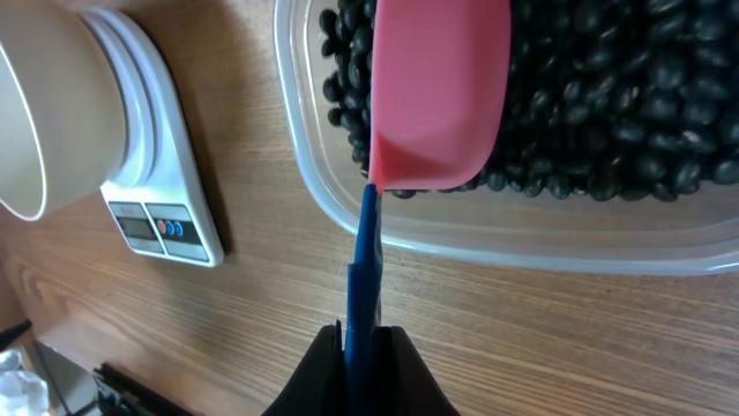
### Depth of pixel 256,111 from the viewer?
26.0 cm

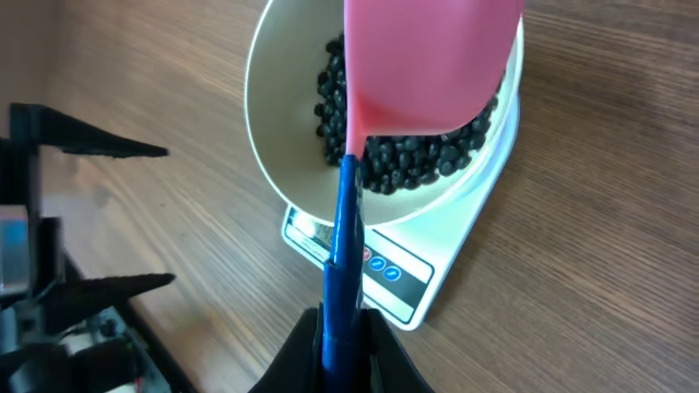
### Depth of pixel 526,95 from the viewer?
23.7 cm

